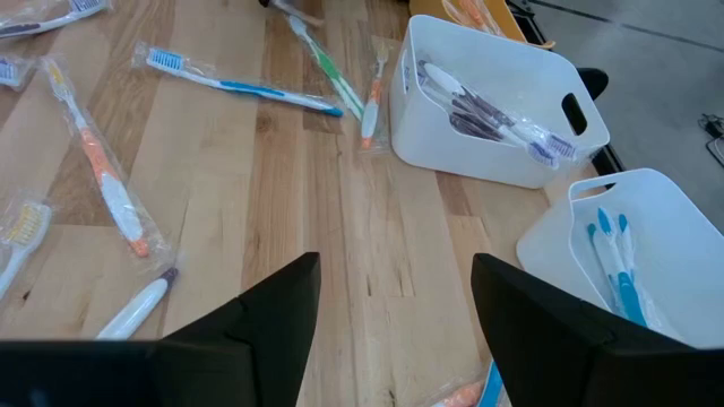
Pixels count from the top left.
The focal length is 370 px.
How much higher or lower than the tool line is the blue-and-white toothbrush at (166, 61), as seen by the wrist camera (centimetres)? Answer: 6.1 up
How should I move, left or right, to get my gripper in line with the white bin at (677, 237)? Answer: right
Depth to the white bin at (677, 237), please. (in centimetres) Just the number. Answer: 32.5
In the direction the gripper is pointing, how far off is the blue-and-white toothbrush at (166, 61) (centimetres)? Just the number. Answer: 27.4
Exercise: find the lateral displacement from the fingertips to the blue-and-white toothbrush at (166, 61). (in centimetres) Answer: 19.4 left
